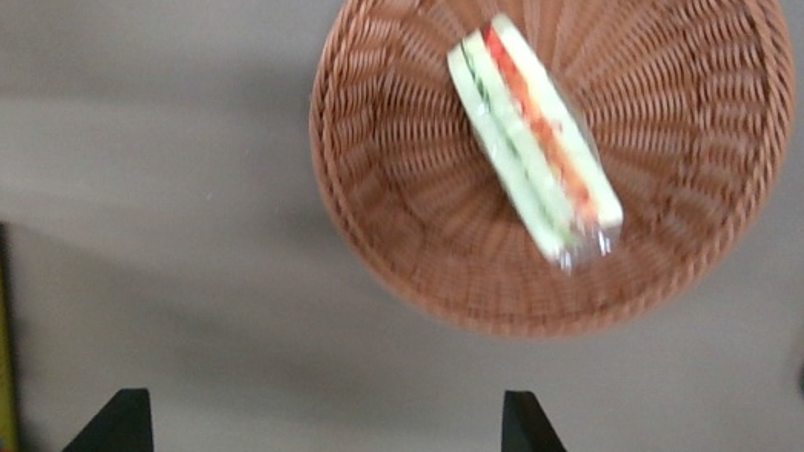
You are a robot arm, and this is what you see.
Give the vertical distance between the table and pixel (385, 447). Roughly 0.0 centimeters.
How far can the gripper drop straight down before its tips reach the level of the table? Roughly 29.2 centimeters.
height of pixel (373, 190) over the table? Roughly 2.3 centimeters.
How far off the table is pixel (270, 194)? Roughly 0.0 centimeters.
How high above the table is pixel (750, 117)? Roughly 4.4 centimeters.
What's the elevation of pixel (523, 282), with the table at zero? Roughly 2.3 centimeters.
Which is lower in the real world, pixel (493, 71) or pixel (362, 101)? Pixel (362, 101).
